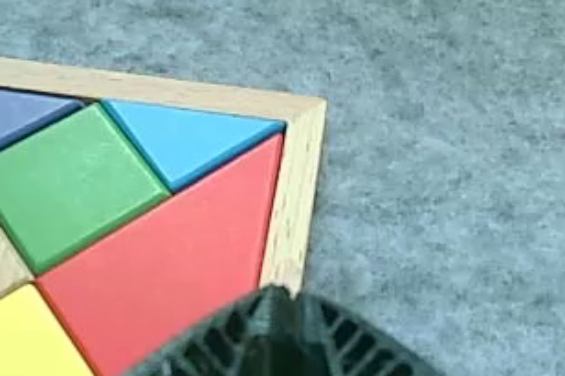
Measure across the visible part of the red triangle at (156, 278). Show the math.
Real size: about 5.2 cm
Edge pixels: (69, 332), (270, 208)
Size in the image = sqrt((270 - 69)^2 + (332 - 208)^2) = 236 px
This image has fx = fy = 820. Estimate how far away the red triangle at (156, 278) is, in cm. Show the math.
Distance = focal length * real size / size in the image = 820 * 5.2 / 236 = 18.1 cm
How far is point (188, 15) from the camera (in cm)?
24.1
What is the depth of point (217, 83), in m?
0.23
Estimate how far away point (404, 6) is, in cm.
24.9
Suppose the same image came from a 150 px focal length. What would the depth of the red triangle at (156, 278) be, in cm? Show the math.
Distance = focal length * real size / size in the image = 150 * 5.2 / 236 = 3.3 cm
